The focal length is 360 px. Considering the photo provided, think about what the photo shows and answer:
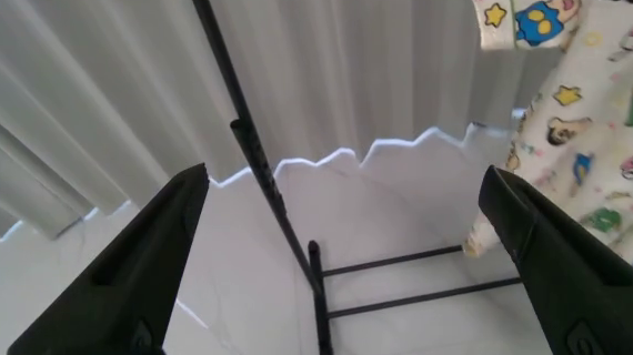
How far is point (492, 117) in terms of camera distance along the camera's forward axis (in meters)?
1.444

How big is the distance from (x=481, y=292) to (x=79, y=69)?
1365 mm

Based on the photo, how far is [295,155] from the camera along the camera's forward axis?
1.526 metres

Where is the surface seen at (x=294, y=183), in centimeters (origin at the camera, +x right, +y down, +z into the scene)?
(-8.7, 2.7, 147.5)

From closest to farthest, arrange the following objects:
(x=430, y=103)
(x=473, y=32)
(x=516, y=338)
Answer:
(x=516, y=338) < (x=473, y=32) < (x=430, y=103)

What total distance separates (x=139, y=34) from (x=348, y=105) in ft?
2.334

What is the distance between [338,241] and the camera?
1.263 meters

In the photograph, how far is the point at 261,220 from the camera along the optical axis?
4.519 ft

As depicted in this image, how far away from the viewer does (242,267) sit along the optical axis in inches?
49.40

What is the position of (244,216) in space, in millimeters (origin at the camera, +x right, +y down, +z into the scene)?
(-277, 155, 1403)

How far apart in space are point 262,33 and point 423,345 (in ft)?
3.368

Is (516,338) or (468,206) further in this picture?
(468,206)

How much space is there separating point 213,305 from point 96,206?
763mm

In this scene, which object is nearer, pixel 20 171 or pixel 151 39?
pixel 151 39

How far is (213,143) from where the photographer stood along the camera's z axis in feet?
4.584

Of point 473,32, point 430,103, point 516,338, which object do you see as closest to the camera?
point 516,338

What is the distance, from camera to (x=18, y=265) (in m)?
1.435

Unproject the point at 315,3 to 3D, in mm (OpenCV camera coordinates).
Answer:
(-1, -506, 1059)

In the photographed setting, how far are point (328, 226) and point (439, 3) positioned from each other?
31.86 inches

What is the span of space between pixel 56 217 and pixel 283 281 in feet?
3.380

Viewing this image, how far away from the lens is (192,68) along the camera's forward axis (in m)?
1.142

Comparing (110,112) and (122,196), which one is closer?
(110,112)

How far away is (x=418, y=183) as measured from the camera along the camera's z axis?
1.371 meters
